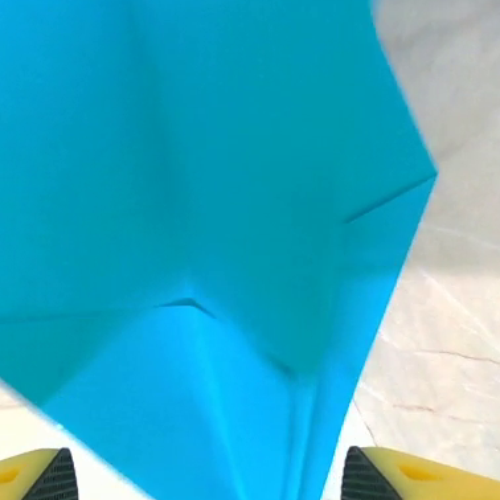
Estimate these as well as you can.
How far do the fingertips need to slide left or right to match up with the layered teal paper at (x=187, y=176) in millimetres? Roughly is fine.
Left 5 millimetres
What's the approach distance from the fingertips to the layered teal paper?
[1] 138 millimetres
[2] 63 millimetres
[2] 63 millimetres
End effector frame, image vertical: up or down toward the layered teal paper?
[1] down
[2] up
[2] up
